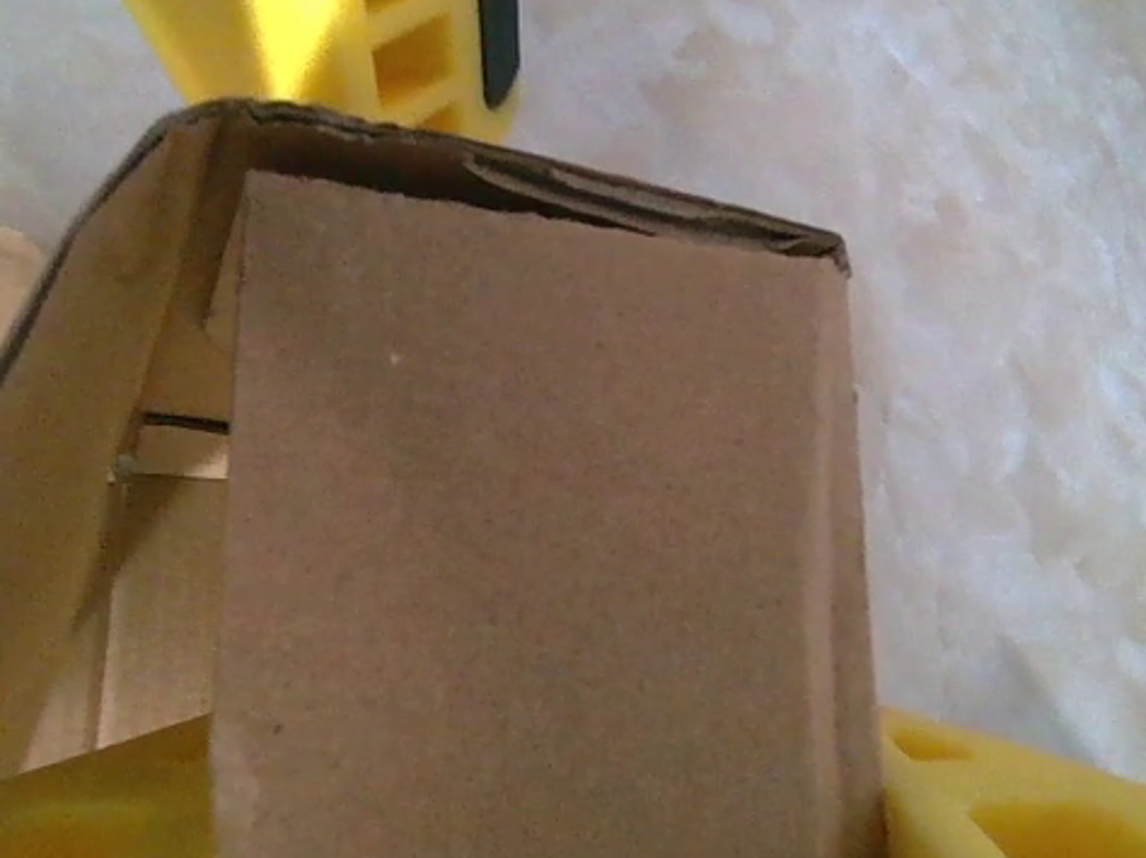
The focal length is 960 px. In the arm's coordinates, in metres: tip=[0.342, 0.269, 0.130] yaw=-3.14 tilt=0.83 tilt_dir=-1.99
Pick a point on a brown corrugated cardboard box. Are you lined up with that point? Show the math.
Brown corrugated cardboard box: pixel (499, 588)
Going straight down, the gripper lands at: (558, 746)
Offset right in the picture: about -0.019 m
Offset up in the picture: about 0.012 m
Picture right, in the arm's axes = (cos(yaw), sin(yaw)) = (cos(-3.14), sin(-3.14)) = (-1.000, -0.002)
Picture up, in the arm's axes = (-sin(yaw), cos(yaw)) = (0.002, -1.000)
Move = offset right * picture right + offset up * picture up = -0.019 * (-1.000, -0.002) + 0.012 * (0.002, -1.000) = (0.019, -0.012) m
Goal = tip + move = (0.342, 0.269) + (0.019, -0.012) = (0.361, 0.257) m
Length of the move = sqrt(0.019^2 + (-0.012)^2) = 0.022 m
Lined up (within 0.02 m)? 0.022 >= 0.02, so no
